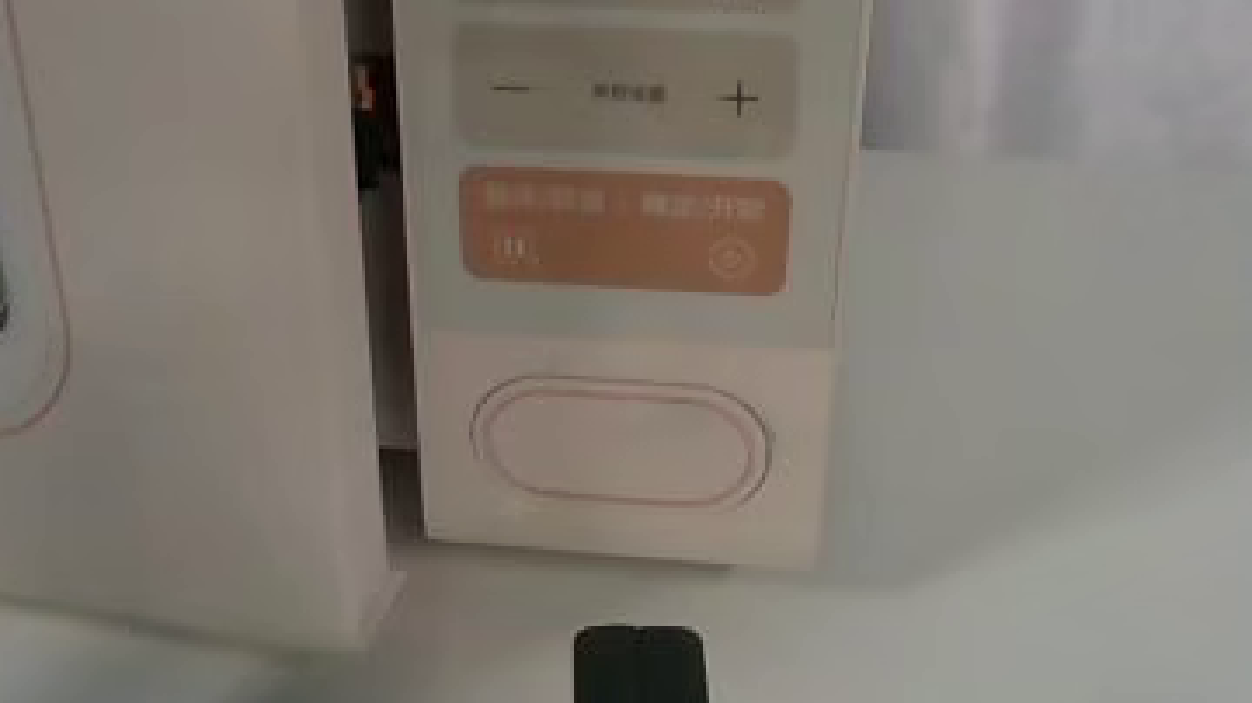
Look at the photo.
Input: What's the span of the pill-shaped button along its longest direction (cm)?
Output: 5.7
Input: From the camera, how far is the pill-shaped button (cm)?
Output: 26.4
